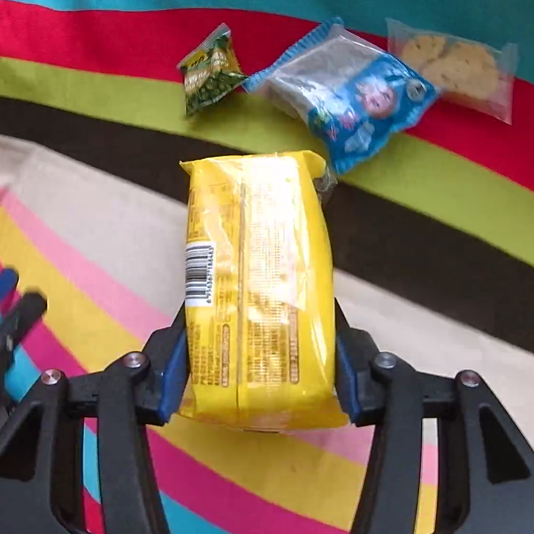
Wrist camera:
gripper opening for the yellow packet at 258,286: 50 mm.
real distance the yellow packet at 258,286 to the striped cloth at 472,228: 112 mm.
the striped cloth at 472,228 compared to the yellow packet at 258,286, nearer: The yellow packet.
